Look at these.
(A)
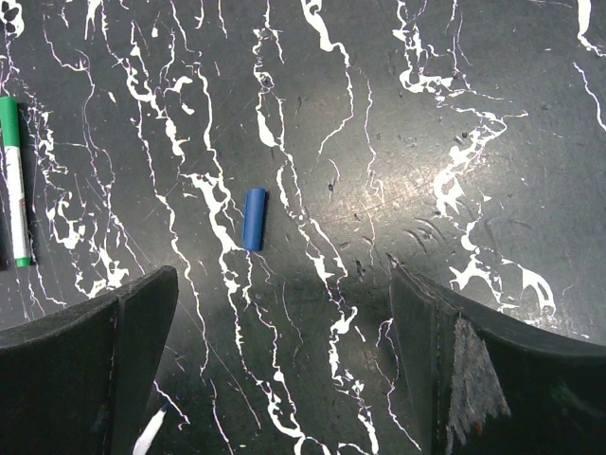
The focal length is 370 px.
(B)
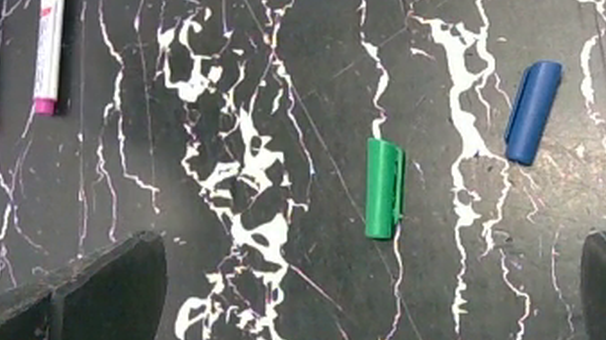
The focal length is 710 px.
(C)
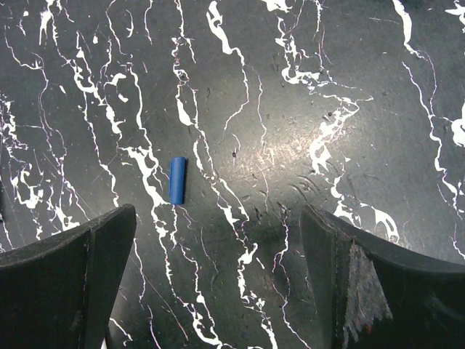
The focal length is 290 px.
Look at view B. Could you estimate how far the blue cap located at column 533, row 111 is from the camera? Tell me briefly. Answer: Approximately 0.280 m.
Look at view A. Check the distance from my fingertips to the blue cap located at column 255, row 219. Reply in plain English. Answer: About 0.103 m from the blue cap located at column 255, row 219.
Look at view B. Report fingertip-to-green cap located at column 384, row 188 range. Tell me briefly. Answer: 0.143 m from the fingertips.
